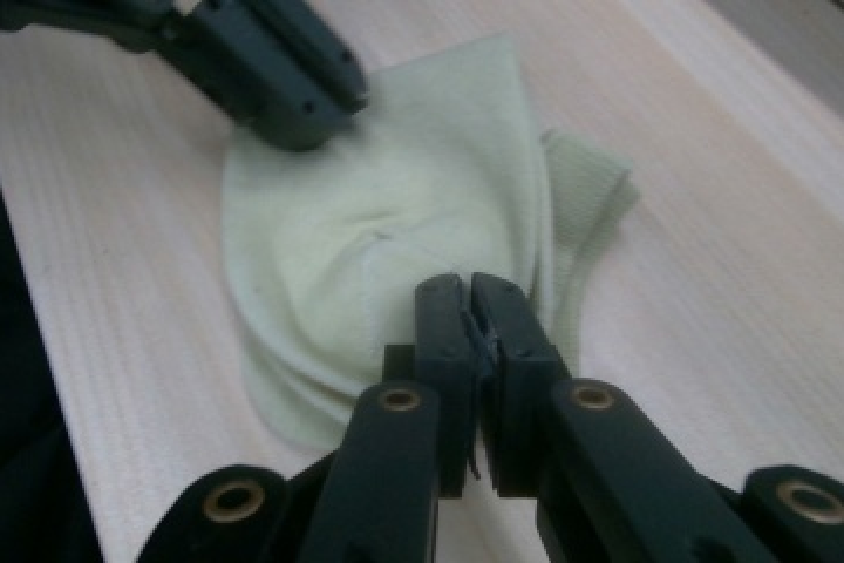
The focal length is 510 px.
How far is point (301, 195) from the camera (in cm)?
12.1
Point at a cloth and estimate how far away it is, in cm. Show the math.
Location: (425, 195)
Endpoints: (237, 305), (613, 159)
Span in pixels = √((613 − 237)² + (305 − 159)²) = 403 px
True span ≈ 8.6 cm
Depth = focal length × true span ÷ span in pixels = 510 × 8.6 ÷ 403 = 10.9 cm
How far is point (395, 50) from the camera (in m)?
0.159
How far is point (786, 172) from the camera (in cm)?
13.7
